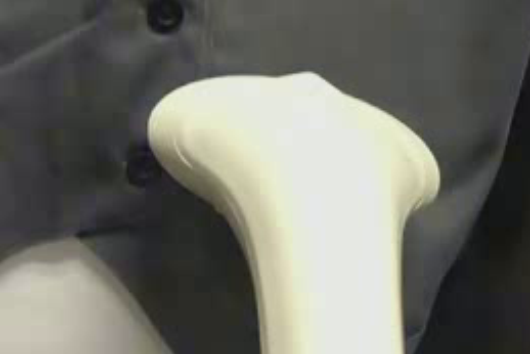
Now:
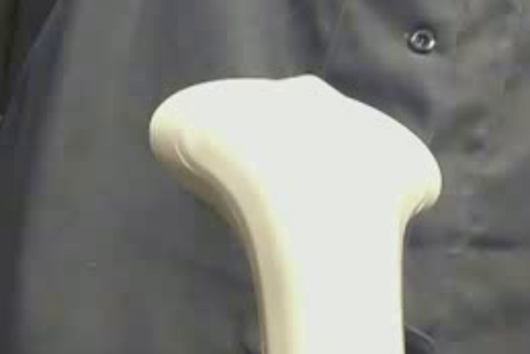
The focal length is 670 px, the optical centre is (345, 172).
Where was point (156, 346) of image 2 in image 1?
out of view
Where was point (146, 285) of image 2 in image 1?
out of view
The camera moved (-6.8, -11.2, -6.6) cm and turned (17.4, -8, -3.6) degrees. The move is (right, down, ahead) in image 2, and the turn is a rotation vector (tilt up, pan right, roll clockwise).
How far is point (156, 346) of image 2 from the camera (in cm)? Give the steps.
In image 1: out of view, so can't triangulate
Estimated depth ≈ 35.4 cm
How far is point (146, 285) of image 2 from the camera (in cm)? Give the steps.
In image 1: out of view, so can't triangulate
Estimated depth ≈ 35.6 cm
